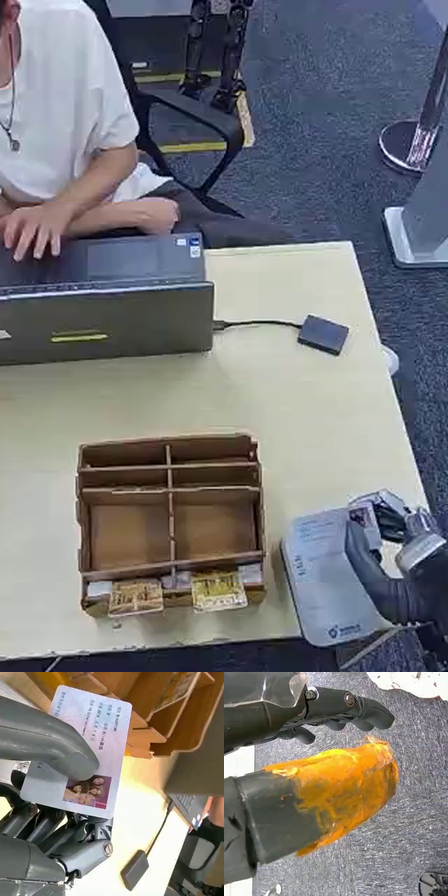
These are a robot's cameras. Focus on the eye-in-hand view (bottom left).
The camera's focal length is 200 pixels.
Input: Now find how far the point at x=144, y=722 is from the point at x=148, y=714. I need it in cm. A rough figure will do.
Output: 1
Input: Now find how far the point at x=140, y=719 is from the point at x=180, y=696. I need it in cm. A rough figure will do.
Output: 4
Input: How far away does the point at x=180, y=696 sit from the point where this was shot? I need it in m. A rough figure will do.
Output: 0.18
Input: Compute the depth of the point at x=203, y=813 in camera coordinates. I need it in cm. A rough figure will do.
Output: 65
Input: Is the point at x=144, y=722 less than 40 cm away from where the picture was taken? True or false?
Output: true
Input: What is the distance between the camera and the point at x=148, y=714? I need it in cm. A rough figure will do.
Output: 20
